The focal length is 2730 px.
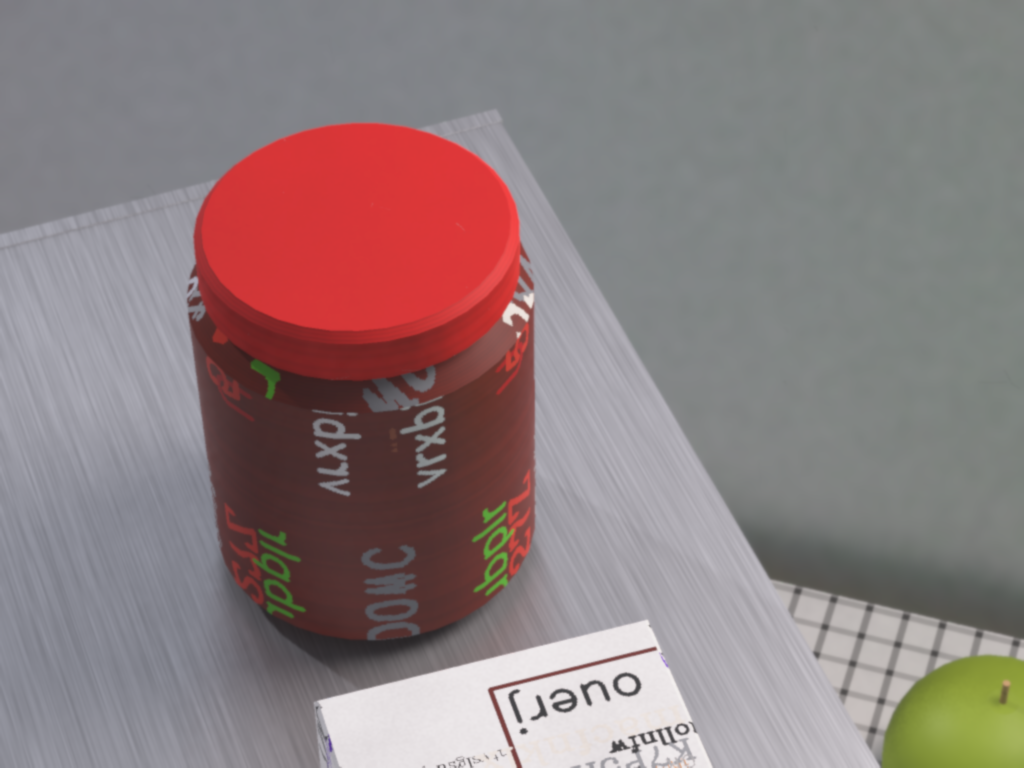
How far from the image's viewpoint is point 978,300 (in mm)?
959

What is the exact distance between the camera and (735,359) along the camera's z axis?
1.02 metres

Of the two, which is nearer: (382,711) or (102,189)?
(382,711)

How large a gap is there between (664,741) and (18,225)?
24.00 inches

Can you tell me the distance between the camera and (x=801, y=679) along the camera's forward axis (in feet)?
2.12

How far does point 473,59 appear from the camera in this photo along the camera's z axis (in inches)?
37.63

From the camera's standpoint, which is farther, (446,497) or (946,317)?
(946,317)

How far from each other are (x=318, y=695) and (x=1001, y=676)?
0.37 meters

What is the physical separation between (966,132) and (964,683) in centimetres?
19.0

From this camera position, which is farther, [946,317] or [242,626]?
[946,317]

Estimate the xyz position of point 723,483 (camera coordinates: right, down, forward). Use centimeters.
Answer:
(8.3, 3.9, 106.7)

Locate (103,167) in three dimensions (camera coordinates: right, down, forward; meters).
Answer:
(-0.158, -0.084, 1.054)

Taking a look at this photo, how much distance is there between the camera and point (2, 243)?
0.75 m

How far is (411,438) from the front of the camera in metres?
0.60

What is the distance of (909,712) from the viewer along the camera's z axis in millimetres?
947

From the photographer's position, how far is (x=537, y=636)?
655mm

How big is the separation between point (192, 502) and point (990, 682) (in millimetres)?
361

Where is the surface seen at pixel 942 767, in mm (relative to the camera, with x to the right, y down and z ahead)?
(146, 130, 929)

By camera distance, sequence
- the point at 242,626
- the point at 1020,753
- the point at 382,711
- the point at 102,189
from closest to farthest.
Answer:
the point at 382,711 < the point at 242,626 < the point at 1020,753 < the point at 102,189

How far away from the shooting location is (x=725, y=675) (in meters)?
0.65

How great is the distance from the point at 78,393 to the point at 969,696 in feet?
1.20

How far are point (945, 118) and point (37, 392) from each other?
343 millimetres

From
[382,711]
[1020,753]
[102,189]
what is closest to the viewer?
[382,711]
